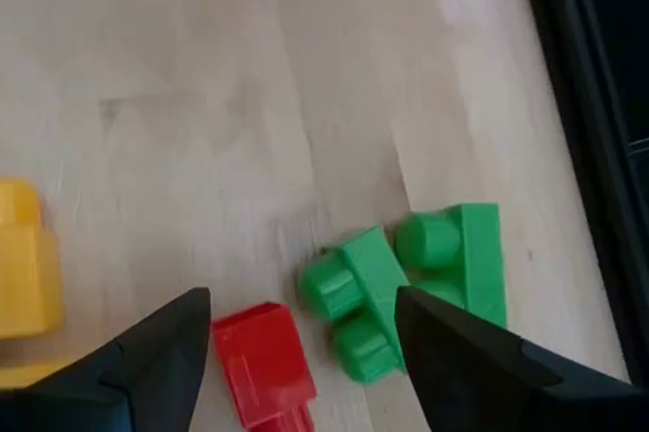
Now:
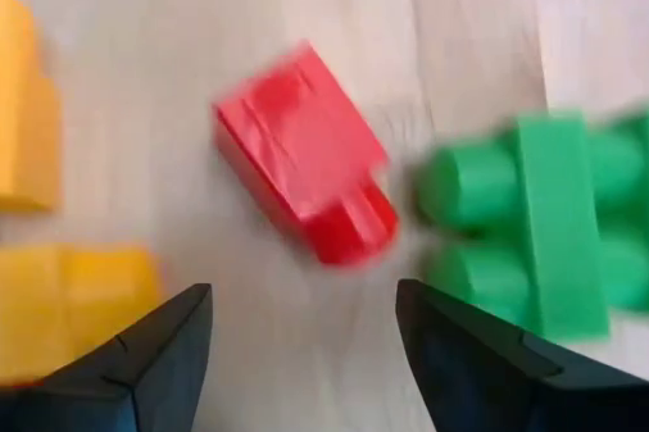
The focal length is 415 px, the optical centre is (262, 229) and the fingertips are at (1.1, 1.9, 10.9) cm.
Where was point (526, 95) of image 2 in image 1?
[394, 195]
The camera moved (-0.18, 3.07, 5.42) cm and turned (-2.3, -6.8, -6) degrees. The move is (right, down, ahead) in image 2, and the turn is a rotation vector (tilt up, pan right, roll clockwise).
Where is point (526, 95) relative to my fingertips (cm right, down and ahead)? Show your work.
In image 1: (394, 195)
Lens distortion: small
Without the rotation = (394, 195) rotated by (2.3, 6.8, 6) degrees = (455, 194)
Disparity in y = 194 - 95 = 99 px
Pixels from centre = 194 - 229 = -35 px
Depth = (focal length * move down - pixels from centre * move ahead) / disparity = (415 * 3.07 - (-35) * 5.42) / 99 = (1274.05 - (-189.7)) / 99 = 1463.75 / 99 = 14.8 cm
Right of the camera: about 9.6 cm
Down from the camera: about -4.8 cm
From the fingertips = (right, down, depth) - fingertips = (9.6, -4.8, 14.8) - (1.1, 1.9, 10.9) = (8.5, -6.7, 3.9) cm
Would closing now pinch that exact spot? no
